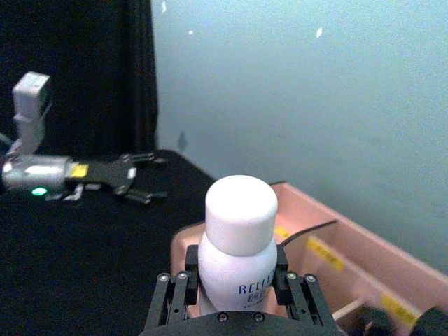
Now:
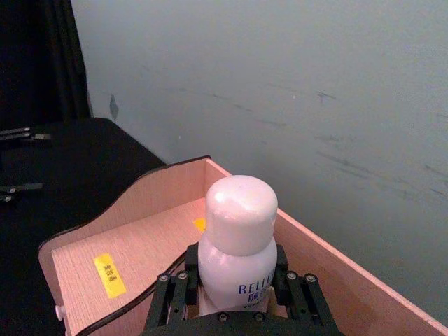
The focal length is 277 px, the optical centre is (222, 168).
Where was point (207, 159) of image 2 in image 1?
[284, 184]
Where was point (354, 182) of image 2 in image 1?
[401, 205]
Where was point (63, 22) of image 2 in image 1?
[147, 74]
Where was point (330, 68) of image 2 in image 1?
[381, 122]
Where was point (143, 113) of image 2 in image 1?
[212, 148]
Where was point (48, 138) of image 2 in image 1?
[165, 161]
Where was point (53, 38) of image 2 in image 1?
[138, 86]
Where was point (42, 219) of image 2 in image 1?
[144, 225]
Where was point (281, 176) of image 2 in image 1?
[339, 200]
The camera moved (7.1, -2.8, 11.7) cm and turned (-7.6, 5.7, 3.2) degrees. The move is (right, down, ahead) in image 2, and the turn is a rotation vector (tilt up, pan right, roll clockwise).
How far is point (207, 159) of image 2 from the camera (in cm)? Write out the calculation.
Match in image 1: (284, 184)
Lens distortion: small
With the camera's turn undone = (284, 184) rotated by (7.6, -5.7, -3.2) degrees = (255, 145)
Parallax in x = 255 - 207 = 48 px
Pixels from centre = 255 - 222 = 33 px
Depth = (focal length × move right - pixels from centre × move ahead) / parallax = (277 × 7.1 - 33 × 11.7) / 48 = (1966.7 - 386.1) / 48 = 1580.6 / 48 = 32.9 cm
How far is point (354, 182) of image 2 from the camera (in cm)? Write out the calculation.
Match in image 1: (401, 205)
Lens distortion: small
With the camera's turn undone = (401, 205) rotated by (7.6, -5.7, -3.2) degrees = (364, 158)
Parallax in y = 158 - 182 = -24 px
Pixels from centre = 158 - 168 = -10 px
Depth = (focal length × move down - pixels from centre × move ahead) / parallax = (277 × (-2.8) - (-10) × 11.7) / (-24) = (-775.6 - (-117)) / (-24) = -658.6 / (-24) = 27.4 cm
